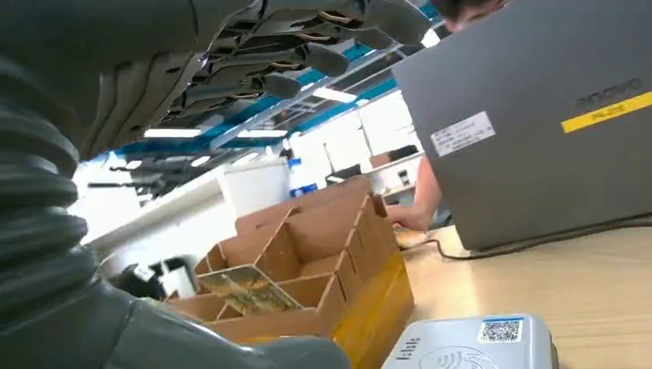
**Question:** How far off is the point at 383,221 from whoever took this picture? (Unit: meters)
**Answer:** 0.297 meters.

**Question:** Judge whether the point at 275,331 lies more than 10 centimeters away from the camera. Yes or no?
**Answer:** Yes.

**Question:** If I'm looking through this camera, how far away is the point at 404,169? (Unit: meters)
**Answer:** 2.823 meters.

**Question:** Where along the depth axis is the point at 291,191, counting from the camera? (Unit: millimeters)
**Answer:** 725 millimeters.

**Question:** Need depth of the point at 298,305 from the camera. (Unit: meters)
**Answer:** 0.193 meters.

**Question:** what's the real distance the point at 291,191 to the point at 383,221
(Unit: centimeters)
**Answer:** 44.6 centimeters.

